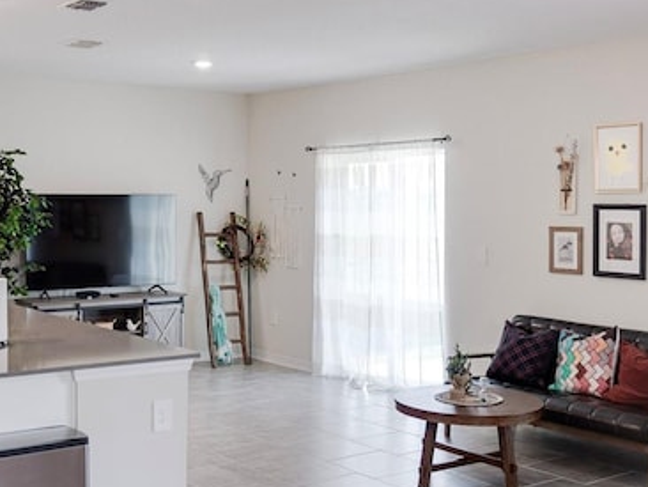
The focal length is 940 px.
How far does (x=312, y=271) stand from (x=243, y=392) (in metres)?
1.47

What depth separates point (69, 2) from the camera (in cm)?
486

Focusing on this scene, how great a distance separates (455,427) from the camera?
21.4 feet

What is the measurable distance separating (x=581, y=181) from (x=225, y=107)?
3.96 meters

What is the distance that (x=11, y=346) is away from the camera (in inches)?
165

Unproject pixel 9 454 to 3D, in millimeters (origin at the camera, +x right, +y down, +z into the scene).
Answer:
(-1152, 773, 3421)

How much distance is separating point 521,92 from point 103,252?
149 inches

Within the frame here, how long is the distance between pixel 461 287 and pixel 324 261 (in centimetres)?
160

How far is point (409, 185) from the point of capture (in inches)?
300

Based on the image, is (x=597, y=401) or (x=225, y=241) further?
(x=225, y=241)

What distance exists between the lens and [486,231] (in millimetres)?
7039

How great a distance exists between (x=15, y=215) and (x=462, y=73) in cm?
361

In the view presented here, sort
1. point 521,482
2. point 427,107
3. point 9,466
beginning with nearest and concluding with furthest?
point 9,466 < point 521,482 < point 427,107

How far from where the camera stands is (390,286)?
784cm

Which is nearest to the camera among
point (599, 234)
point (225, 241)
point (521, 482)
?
point (521, 482)

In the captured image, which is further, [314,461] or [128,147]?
[128,147]

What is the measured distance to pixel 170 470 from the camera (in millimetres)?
4028

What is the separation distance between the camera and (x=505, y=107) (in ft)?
22.4

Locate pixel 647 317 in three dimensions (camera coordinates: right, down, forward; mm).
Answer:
(2006, 460, 6016)

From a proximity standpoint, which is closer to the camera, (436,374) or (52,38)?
(52,38)

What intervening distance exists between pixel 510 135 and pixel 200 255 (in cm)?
343

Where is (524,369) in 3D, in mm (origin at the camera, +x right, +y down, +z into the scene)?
(1265, 792, 6069)

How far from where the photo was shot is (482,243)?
7064 millimetres
